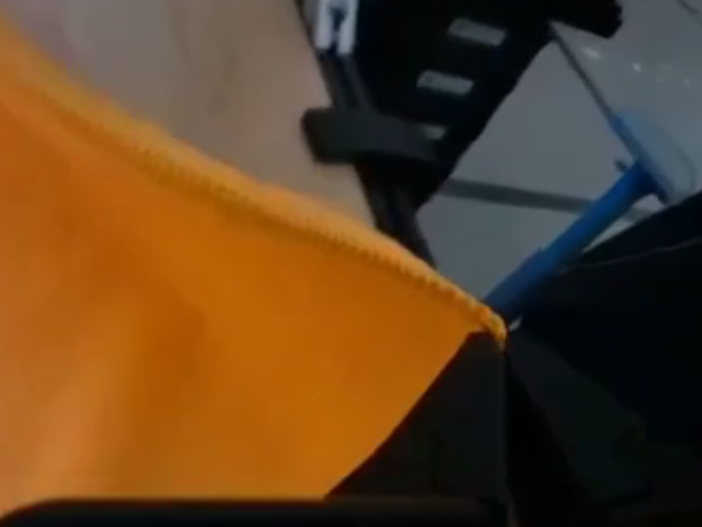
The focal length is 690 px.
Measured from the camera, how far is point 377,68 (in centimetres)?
47.8

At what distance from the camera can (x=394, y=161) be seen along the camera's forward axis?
29.2cm

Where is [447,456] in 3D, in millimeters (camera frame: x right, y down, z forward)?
(9, 19, 66)

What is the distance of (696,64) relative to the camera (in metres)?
3.283

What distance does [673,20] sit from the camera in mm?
3564

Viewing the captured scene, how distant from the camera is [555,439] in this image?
69 mm

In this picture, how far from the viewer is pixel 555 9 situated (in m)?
0.479

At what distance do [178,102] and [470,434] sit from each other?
0.742 ft

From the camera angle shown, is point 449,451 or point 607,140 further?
point 607,140

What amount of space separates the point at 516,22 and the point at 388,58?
96 millimetres

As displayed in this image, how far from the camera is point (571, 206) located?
1.972 metres

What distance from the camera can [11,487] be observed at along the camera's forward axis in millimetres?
162

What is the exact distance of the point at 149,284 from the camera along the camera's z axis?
0.651 ft

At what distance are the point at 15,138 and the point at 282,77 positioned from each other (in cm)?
12.2

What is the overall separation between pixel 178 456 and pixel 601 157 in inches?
90.27

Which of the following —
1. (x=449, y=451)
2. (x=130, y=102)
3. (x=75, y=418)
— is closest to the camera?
(x=449, y=451)

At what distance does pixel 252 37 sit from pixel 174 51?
4.4 cm

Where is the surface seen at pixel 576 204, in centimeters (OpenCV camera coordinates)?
(67.6, -17.7, 198.1)

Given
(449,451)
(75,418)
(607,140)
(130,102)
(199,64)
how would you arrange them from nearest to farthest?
(449,451) → (75,418) → (130,102) → (199,64) → (607,140)

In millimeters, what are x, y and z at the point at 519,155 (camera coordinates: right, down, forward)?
(512, -327, 2030)

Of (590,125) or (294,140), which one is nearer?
(294,140)

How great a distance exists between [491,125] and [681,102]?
4.421 ft

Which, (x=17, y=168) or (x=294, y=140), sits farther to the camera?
(x=294, y=140)
